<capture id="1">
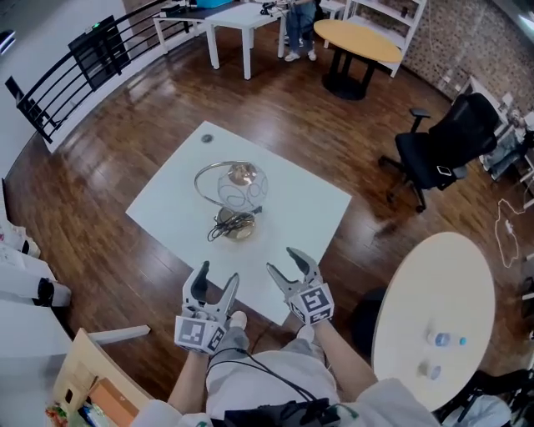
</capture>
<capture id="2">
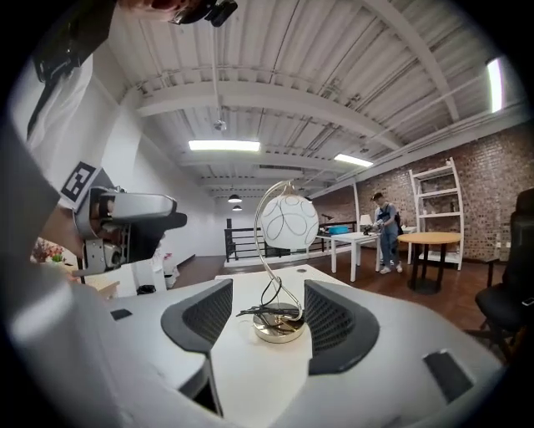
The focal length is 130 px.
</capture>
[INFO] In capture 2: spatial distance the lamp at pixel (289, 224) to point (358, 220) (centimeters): 491
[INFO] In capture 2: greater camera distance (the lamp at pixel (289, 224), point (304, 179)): point (304, 179)
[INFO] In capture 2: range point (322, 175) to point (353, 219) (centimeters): 204
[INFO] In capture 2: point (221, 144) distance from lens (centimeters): 185
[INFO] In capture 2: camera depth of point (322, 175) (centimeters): 455
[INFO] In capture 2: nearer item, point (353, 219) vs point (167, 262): point (167, 262)
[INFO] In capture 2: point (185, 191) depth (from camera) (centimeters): 329
